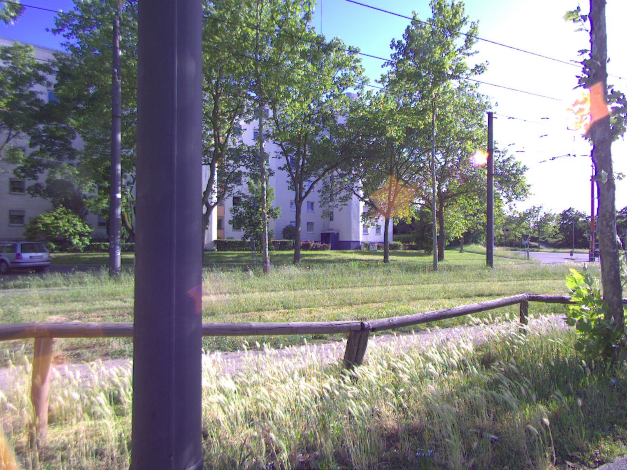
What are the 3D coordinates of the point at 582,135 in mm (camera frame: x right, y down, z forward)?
(3245, -1151, 4592)

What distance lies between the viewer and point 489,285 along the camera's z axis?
11.4m

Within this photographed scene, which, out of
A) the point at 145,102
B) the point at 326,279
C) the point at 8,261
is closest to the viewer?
the point at 145,102

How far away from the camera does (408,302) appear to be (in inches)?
335

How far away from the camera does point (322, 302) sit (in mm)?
8611

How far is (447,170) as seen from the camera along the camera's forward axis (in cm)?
3212

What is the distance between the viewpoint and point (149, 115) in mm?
1817

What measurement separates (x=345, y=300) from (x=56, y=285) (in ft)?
23.1

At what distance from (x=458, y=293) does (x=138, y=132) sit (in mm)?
9960

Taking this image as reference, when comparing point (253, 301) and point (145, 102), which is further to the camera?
point (253, 301)

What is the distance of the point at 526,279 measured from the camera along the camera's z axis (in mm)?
14421

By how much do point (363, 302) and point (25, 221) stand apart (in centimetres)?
3523

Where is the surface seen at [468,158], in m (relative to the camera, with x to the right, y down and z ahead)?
(12.19, -5.76, 29.99)

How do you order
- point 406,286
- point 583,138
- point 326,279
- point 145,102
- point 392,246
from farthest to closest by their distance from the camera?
1. point 392,246
2. point 326,279
3. point 406,286
4. point 583,138
5. point 145,102

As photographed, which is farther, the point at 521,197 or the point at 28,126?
the point at 521,197

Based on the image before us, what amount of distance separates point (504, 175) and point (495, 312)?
2608cm

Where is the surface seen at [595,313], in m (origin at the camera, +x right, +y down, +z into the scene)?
(3.25, 0.88, 4.38)

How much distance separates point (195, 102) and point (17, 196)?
4254 centimetres

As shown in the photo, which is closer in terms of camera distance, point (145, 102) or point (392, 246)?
point (145, 102)

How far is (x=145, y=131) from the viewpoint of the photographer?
71.2 inches

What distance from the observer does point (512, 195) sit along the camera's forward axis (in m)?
32.0

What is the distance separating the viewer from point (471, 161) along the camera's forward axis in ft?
98.1

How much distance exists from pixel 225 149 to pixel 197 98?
21939 millimetres
